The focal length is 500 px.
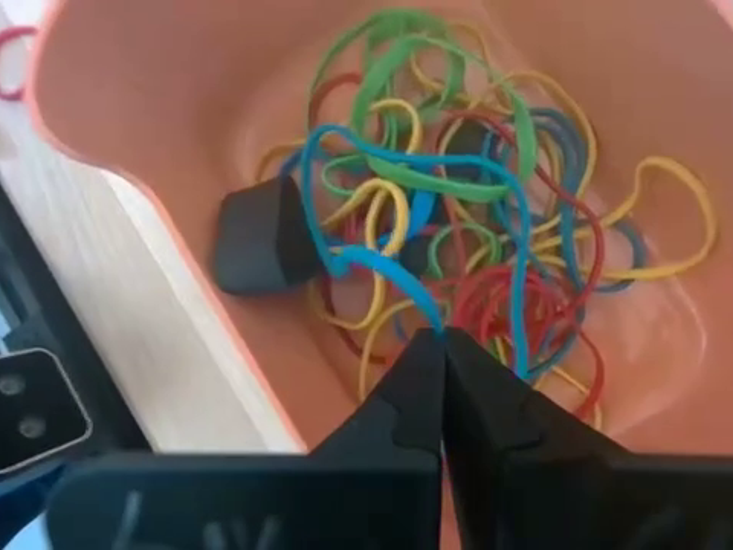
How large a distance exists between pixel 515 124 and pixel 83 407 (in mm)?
196

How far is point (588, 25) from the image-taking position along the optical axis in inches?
5.16

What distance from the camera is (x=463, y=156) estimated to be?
0.501ft

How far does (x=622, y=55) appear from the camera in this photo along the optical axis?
0.13m

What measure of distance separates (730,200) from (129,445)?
230 millimetres

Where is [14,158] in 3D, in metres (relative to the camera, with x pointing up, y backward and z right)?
(0.052, -0.226, -0.157)

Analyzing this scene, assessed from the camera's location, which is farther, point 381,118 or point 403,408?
point 381,118

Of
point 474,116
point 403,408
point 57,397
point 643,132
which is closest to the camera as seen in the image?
point 403,408

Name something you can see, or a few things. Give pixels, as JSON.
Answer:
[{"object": "blue band", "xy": [368, 260]}]

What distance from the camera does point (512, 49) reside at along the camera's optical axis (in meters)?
0.17

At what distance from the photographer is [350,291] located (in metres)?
0.18

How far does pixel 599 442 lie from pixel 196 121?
160 millimetres

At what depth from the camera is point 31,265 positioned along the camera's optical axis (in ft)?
0.72

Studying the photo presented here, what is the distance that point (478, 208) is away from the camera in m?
0.15

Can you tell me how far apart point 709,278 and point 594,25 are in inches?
3.32

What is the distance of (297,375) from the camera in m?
0.16

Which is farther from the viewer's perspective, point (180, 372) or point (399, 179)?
point (180, 372)

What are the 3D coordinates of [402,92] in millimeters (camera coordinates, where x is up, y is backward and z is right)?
(63, -169, 13)
